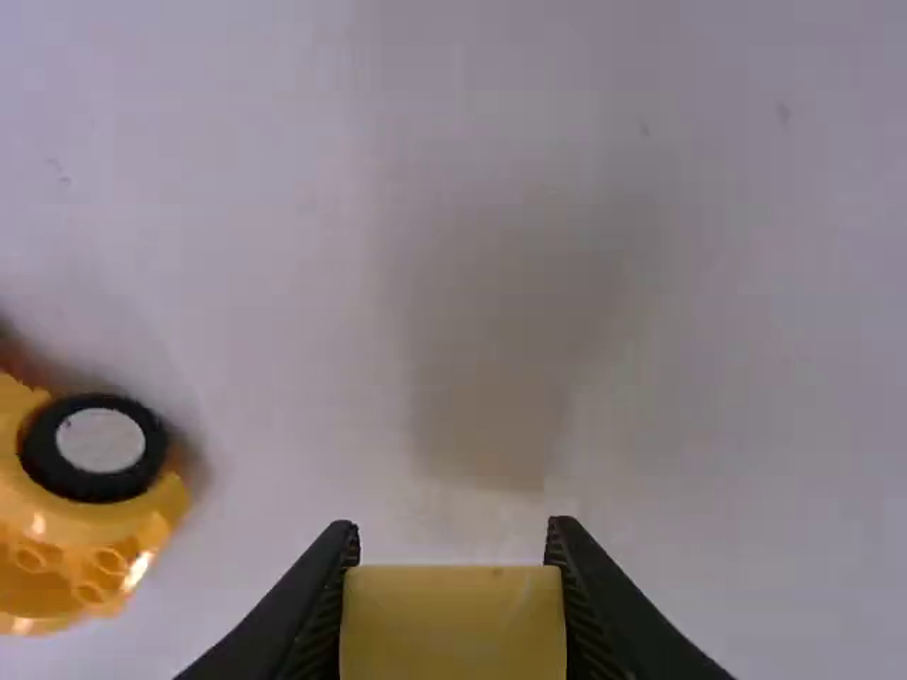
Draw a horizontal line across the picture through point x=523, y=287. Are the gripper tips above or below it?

The gripper tips appear below point x=523, y=287 in the picture.

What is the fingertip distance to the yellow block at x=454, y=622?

19 millimetres, roughly.

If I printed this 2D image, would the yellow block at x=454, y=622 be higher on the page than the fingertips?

No.

